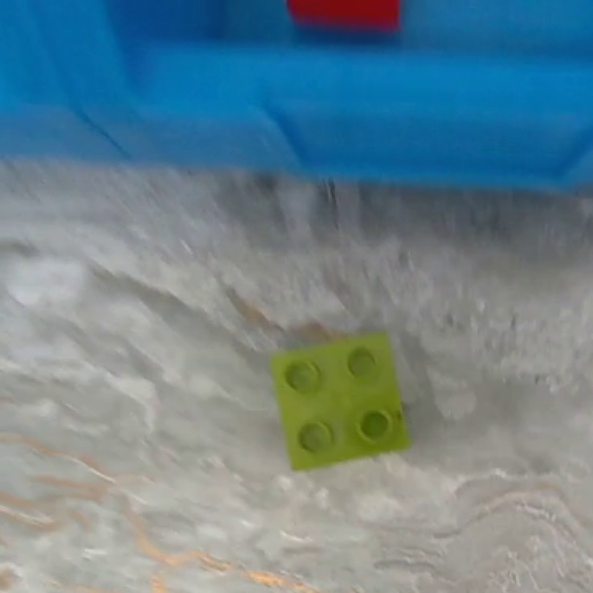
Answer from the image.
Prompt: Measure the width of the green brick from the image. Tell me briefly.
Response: About 3 cm.

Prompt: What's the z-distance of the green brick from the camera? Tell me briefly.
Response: Looks like 16 cm.

